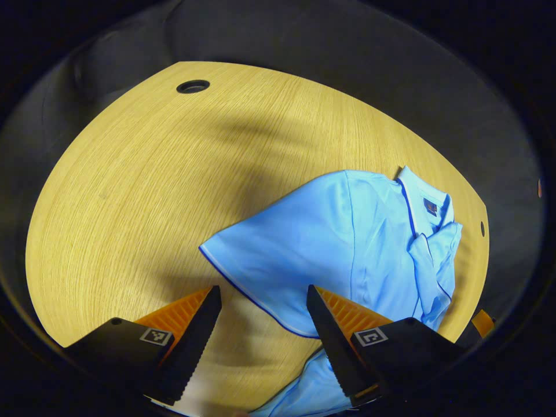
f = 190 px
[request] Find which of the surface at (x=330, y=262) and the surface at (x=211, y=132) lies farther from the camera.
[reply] surface at (x=211, y=132)
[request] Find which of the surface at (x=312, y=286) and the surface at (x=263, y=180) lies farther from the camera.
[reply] surface at (x=263, y=180)
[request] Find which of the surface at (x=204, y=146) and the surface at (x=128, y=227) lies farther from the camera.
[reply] surface at (x=204, y=146)
